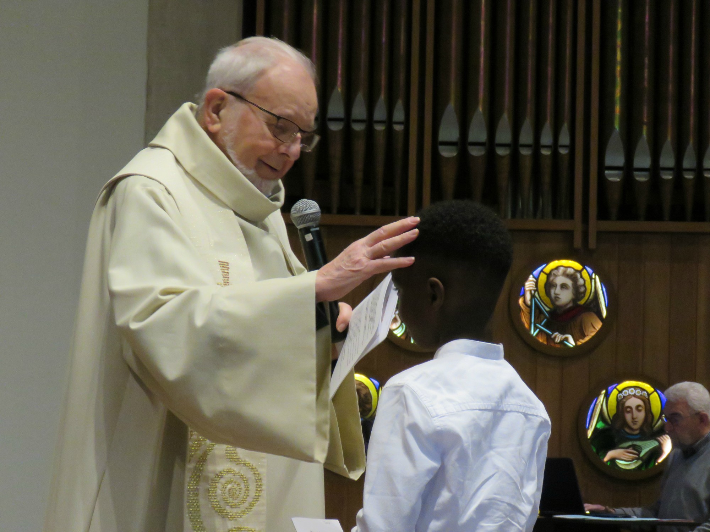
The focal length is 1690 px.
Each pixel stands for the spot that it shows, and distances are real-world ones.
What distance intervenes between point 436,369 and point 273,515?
1.39m

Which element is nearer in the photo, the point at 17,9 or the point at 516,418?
the point at 516,418

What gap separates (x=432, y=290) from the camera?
2.97 meters

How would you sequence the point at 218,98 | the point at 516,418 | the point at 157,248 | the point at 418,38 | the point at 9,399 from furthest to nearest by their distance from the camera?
1. the point at 418,38
2. the point at 9,399
3. the point at 218,98
4. the point at 157,248
5. the point at 516,418

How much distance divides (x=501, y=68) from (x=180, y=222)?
5461 mm

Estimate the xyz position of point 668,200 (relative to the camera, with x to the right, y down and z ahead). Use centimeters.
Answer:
(170, -35, 912)

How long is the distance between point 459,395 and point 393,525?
0.91ft

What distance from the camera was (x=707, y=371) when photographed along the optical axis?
9016 mm

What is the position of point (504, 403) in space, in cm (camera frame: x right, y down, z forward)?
(25, 23, 282)

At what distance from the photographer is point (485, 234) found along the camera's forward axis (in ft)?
9.78

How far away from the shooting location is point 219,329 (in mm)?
3330

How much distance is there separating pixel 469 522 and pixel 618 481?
21.2 ft

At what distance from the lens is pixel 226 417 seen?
3.31 meters

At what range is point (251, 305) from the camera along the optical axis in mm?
3389

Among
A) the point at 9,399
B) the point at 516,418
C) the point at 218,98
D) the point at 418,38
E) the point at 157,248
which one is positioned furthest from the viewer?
the point at 418,38

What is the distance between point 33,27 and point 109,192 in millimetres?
4014

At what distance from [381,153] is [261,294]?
565 centimetres

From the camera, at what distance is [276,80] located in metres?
4.45

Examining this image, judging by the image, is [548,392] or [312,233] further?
[548,392]

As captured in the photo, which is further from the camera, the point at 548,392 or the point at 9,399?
the point at 548,392

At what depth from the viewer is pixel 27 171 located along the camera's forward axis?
7652 millimetres

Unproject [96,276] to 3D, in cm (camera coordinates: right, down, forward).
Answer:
(-59, 2, 385)

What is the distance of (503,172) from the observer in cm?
901
